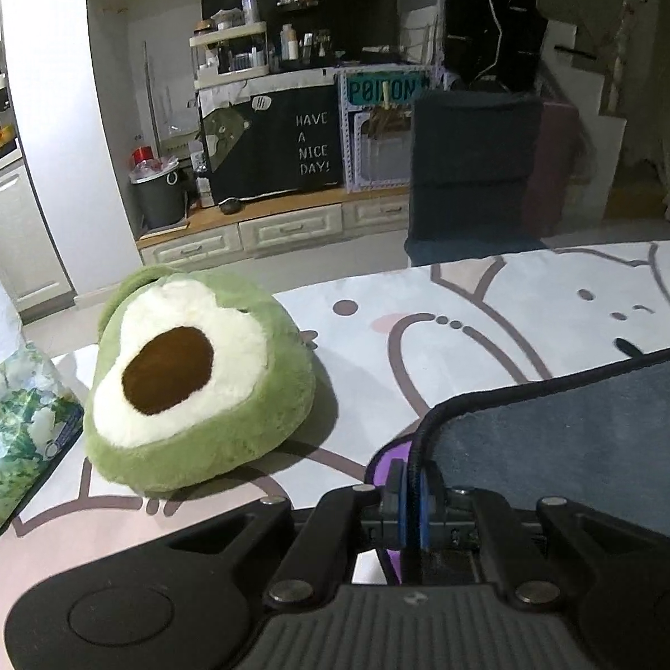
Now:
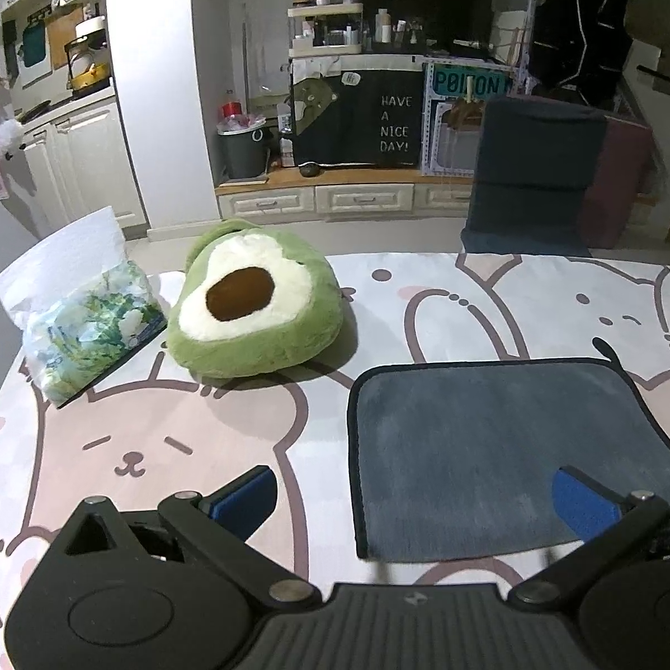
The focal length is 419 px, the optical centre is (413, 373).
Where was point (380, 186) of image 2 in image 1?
[306, 212]
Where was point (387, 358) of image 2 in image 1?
[383, 415]
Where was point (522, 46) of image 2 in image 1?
[435, 43]
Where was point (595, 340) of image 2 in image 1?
[617, 342]
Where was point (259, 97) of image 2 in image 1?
[169, 139]
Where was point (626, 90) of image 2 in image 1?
[545, 73]
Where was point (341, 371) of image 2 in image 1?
[326, 448]
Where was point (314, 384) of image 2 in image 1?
[293, 473]
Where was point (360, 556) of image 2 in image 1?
out of view
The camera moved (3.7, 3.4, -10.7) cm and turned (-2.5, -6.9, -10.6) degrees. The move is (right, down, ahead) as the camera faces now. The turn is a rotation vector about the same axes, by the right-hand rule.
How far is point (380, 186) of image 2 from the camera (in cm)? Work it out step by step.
In image 1: (306, 212)
Lens distortion: too large to triangulate
Depth ≈ 191.1 cm
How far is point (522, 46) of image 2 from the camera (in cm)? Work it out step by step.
In image 1: (435, 43)
Lens distortion: too large to triangulate
Depth ≈ 140.0 cm
